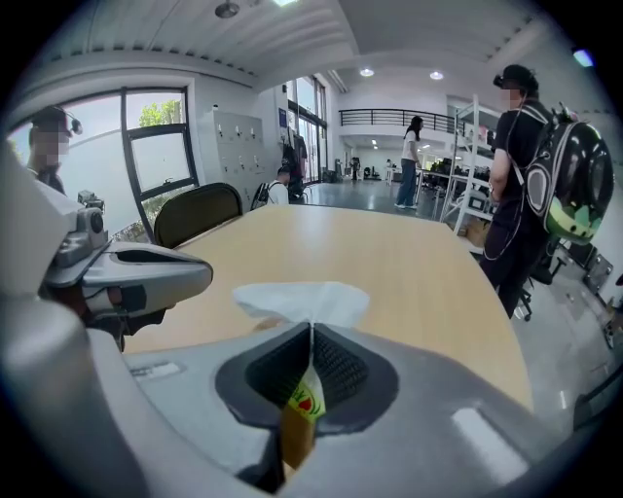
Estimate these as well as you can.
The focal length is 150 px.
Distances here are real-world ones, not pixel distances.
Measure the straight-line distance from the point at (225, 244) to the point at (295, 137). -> Roughly 286.2 centimetres.
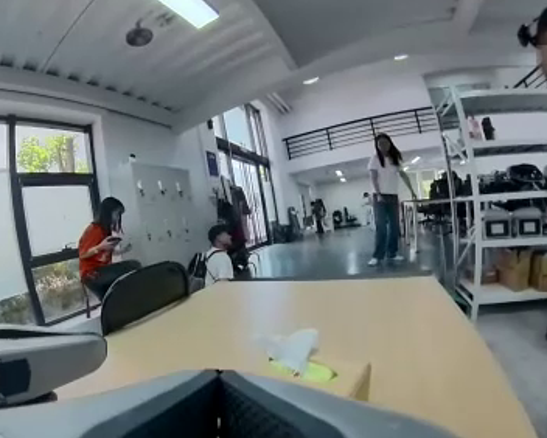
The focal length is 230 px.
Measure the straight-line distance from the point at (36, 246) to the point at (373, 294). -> Roughly 256.6 centimetres.
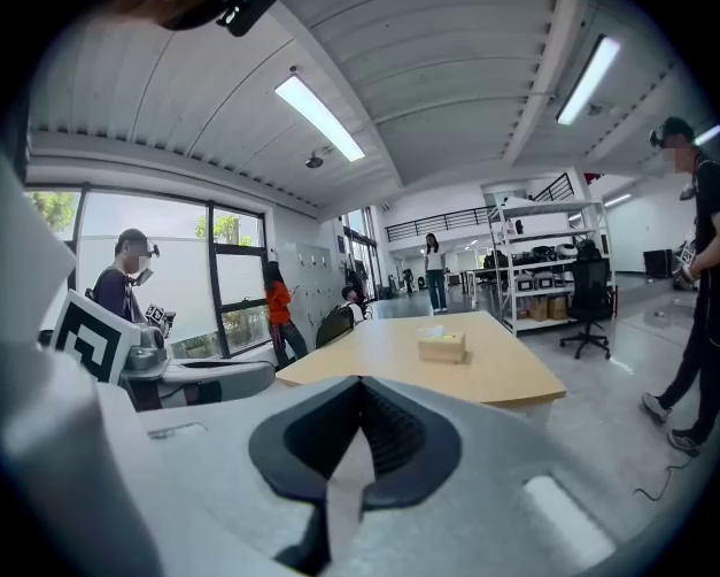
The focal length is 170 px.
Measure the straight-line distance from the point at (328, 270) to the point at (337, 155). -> Roughly 174.4 centimetres.
